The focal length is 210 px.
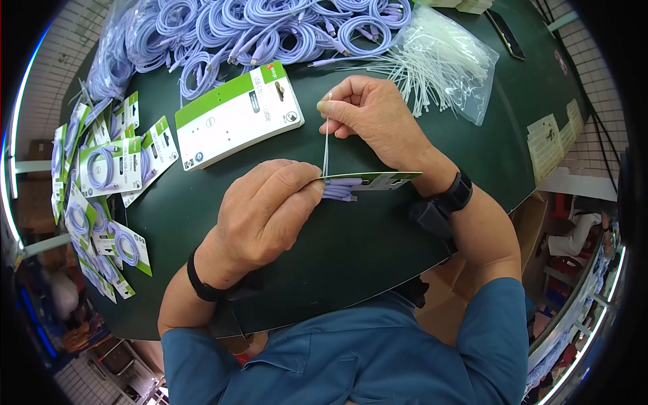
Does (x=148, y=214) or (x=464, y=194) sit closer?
(x=464, y=194)

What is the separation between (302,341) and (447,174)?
283mm

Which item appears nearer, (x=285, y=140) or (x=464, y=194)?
(x=464, y=194)

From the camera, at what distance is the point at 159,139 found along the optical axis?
28.6 centimetres

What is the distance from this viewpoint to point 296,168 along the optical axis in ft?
0.514

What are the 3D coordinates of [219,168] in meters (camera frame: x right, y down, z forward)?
(-0.151, -0.048, 0.294)

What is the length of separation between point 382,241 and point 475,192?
5.98 inches

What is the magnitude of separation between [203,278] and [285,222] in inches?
5.47

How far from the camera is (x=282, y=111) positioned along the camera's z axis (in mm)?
239

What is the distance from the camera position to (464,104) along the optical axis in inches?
10.00

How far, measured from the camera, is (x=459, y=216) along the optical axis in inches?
8.53

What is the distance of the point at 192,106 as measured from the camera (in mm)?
242

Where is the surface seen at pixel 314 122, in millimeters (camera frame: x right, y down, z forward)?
(-4, -109, 277)

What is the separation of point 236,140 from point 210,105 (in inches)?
2.87

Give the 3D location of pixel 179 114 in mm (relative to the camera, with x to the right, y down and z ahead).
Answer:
(-209, -130, 243)

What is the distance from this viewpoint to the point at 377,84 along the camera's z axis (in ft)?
0.639

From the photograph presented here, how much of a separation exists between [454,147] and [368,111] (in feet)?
0.586

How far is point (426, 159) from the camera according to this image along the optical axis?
193 mm

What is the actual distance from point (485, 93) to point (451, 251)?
286mm

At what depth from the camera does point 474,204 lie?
206 mm
